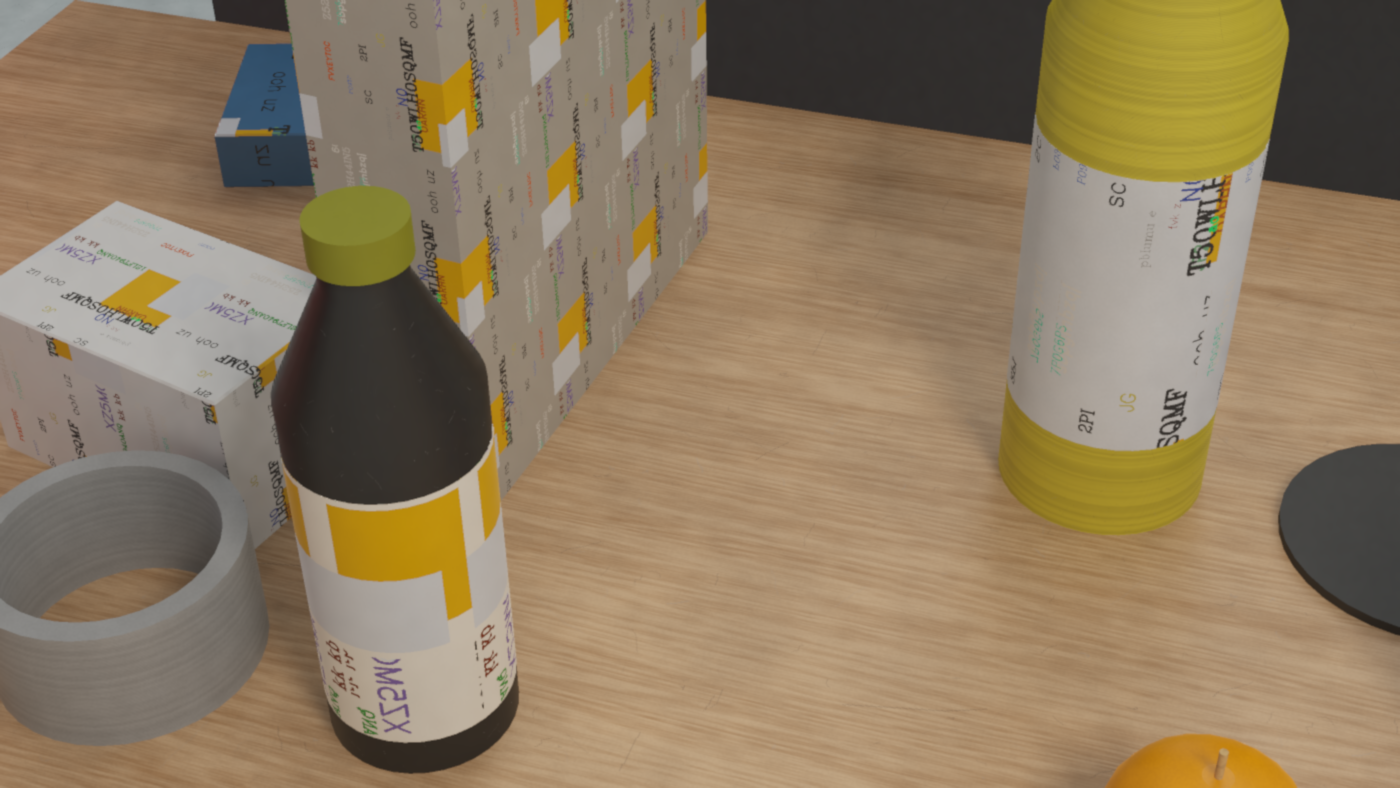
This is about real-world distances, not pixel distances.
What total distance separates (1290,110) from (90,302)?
24.96 inches

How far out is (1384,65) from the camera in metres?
0.995

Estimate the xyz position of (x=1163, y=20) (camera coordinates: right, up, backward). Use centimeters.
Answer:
(14.0, 11.3, -58.6)

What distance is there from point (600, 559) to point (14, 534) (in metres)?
0.200

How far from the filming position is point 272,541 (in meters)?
0.707

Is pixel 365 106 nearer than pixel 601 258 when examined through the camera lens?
Yes

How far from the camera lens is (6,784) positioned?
2.029 ft

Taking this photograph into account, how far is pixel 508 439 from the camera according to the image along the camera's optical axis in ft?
2.346

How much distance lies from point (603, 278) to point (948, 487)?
15.8 cm

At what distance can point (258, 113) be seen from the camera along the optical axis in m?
0.896

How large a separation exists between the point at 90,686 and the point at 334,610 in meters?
0.093

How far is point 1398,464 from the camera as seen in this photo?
0.728 metres

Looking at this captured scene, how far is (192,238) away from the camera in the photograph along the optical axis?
0.736 m

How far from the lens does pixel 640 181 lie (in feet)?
2.542

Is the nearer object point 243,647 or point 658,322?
point 243,647

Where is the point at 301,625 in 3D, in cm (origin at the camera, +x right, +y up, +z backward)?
(-13.8, -8.0, -67.3)

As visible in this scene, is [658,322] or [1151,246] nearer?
[1151,246]

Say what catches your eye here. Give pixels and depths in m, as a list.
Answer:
- bottle [394,497]: 0.549 m
